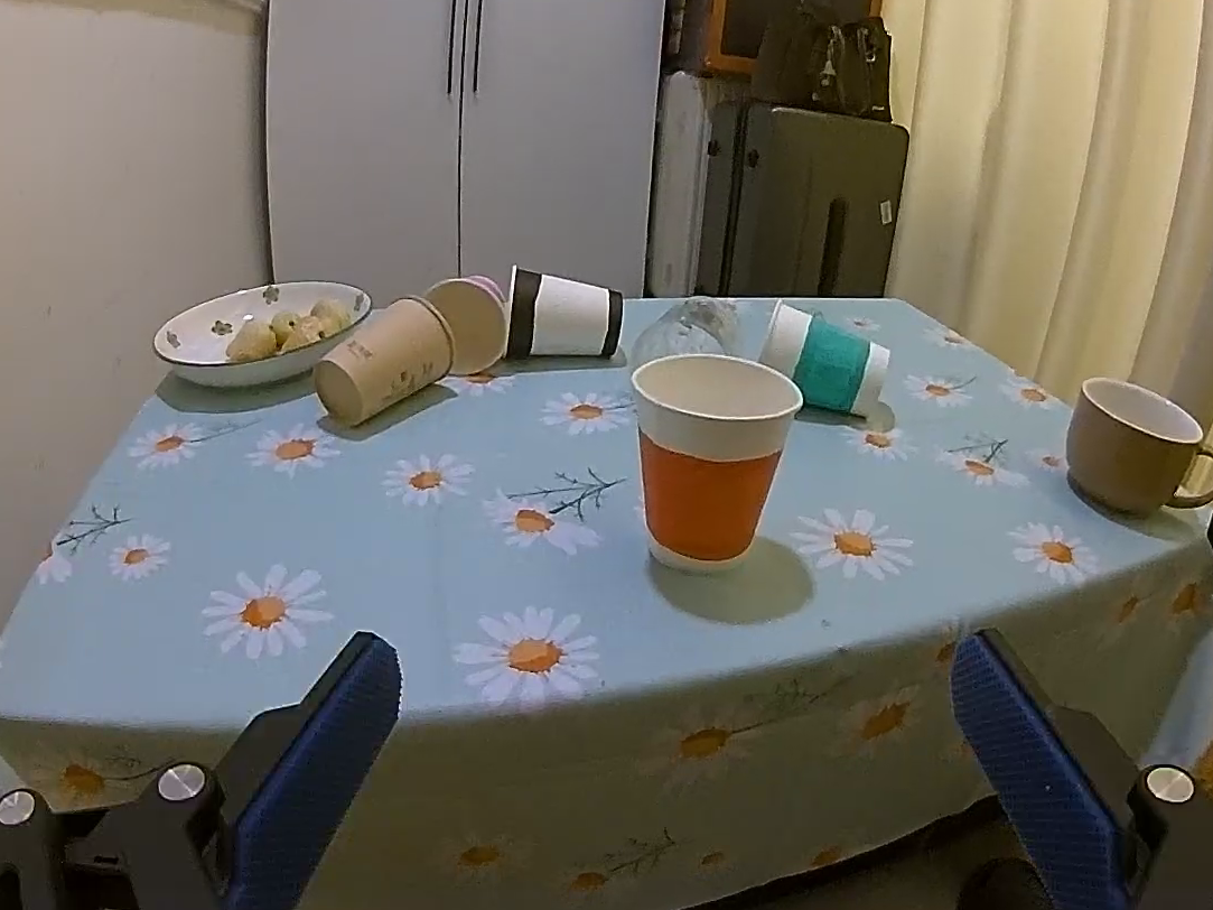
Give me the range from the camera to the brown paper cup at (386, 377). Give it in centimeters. 42.9 cm
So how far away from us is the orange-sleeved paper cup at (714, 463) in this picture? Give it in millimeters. 300 mm
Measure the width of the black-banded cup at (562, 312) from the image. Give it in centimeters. 8.8 cm
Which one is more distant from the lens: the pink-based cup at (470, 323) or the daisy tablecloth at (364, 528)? the pink-based cup
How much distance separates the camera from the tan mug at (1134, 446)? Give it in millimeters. 382 mm
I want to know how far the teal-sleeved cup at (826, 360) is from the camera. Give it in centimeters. 48.3 cm
